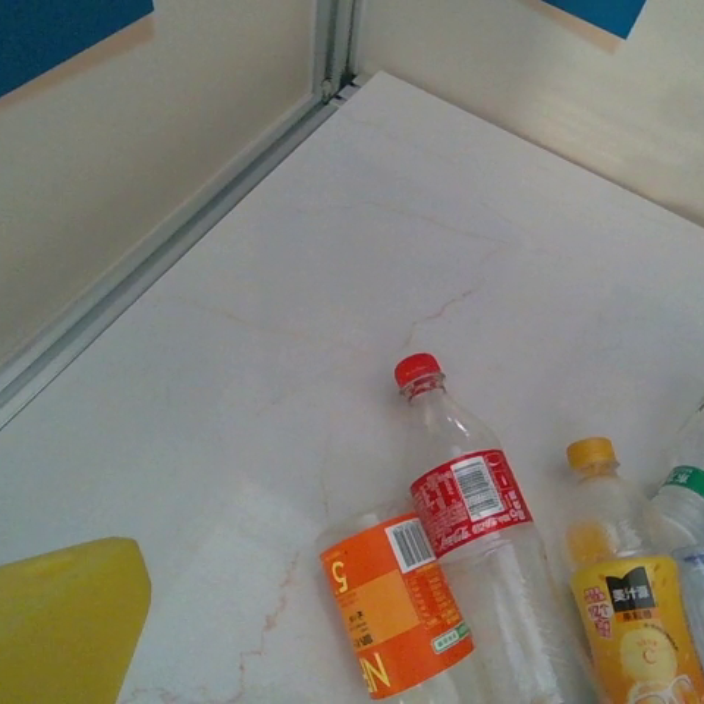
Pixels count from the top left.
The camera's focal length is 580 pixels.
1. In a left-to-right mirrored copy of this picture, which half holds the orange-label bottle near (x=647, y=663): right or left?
Left.
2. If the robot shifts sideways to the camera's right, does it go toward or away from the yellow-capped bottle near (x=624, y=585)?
Toward.
